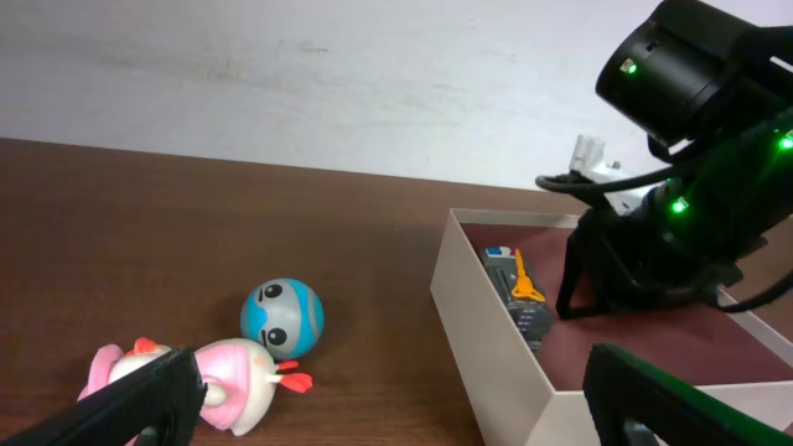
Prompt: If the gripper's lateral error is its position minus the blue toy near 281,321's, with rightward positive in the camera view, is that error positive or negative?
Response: Positive.

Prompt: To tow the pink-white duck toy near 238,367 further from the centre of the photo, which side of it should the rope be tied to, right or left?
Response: Left.

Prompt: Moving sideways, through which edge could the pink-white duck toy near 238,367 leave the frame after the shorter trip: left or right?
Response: Left.

